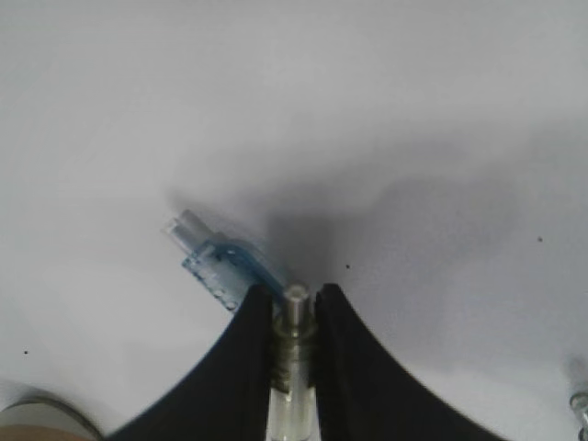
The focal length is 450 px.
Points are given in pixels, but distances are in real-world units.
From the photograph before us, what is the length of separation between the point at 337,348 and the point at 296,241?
42 millimetres

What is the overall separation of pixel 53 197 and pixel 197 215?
0.051 metres

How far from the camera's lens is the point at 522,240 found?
0.103 metres

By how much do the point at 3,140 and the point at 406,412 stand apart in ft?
0.462

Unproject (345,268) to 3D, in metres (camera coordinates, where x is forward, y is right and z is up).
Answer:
(0.121, 0.013, -0.018)

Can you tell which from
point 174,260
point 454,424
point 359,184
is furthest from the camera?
point 174,260

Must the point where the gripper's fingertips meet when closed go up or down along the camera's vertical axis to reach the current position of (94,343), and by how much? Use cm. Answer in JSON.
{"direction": "down", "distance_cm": 2.7}

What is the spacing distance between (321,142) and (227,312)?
0.065 m

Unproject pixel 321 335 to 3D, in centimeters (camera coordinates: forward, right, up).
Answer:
(9.9, 0.5, -2.9)

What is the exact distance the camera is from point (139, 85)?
0.388 ft

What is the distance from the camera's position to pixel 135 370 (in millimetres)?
168

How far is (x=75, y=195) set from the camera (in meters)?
0.141

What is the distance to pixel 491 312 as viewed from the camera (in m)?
0.113

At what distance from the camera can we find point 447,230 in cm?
10.8

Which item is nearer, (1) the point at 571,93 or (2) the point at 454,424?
(2) the point at 454,424

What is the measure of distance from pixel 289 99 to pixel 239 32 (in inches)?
0.74

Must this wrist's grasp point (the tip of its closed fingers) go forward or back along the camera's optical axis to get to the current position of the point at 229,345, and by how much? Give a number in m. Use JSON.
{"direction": "back", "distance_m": 0.035}

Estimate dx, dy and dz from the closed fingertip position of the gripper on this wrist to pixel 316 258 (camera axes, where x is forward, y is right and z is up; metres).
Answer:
(0.002, 0.007, 0.010)

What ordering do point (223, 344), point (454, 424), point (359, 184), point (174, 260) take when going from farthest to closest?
point (174, 260)
point (359, 184)
point (223, 344)
point (454, 424)

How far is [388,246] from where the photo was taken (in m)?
0.114

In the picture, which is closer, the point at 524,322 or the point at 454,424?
the point at 454,424

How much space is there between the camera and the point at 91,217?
143mm

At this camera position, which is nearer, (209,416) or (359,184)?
(209,416)

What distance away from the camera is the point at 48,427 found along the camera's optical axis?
6.96 inches

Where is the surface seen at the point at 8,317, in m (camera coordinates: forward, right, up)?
(0.180, -0.114, -0.045)

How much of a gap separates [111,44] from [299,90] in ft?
0.167

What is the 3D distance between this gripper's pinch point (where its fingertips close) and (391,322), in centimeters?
2.8
